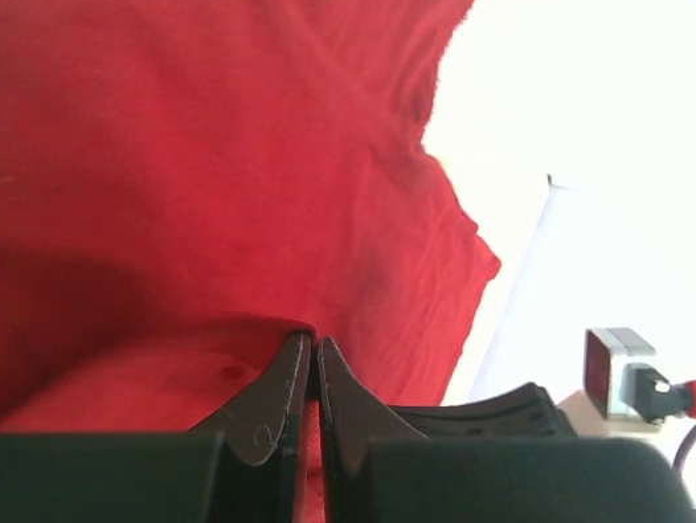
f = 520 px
At what distance from the camera does the surface at (21, 118) appear? Measure in inches. Number only.
Answer: 4.7
I want to know how far the surface at (389, 175) is from the surface at (401, 139). Measure in inches. Number only.
Answer: 0.9
what is distance between the surface at (477, 302) and the surface at (21, 118)
Measure in inches. Number only.
Answer: 23.0
